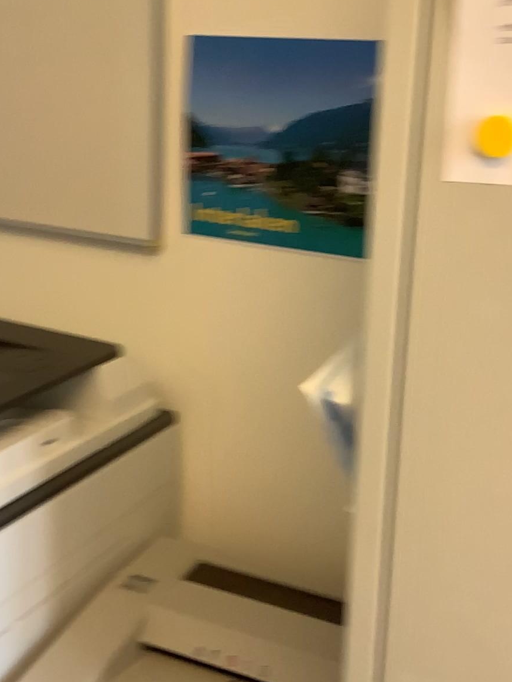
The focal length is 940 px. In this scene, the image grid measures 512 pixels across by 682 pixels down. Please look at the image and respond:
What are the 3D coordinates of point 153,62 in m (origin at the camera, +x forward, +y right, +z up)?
(1.35, -0.15, 0.41)

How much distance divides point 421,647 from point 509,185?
39 centimetres

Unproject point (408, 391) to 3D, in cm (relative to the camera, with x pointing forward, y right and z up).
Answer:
(74, 12, -4)

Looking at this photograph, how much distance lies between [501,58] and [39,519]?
0.80 metres

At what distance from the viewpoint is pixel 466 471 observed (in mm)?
735

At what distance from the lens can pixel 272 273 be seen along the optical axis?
136cm

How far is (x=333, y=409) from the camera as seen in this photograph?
100 centimetres

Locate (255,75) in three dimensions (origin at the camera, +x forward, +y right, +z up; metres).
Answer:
(1.29, 0.00, 0.37)

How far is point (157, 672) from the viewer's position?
1201mm

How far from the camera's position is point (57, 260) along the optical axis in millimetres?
1545

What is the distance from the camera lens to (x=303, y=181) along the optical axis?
4.29ft

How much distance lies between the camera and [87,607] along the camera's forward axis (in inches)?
49.3

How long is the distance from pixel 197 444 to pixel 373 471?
0.75 metres

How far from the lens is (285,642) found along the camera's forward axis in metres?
1.13

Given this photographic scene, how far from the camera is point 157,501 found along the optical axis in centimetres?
143

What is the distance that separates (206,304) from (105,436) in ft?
0.89
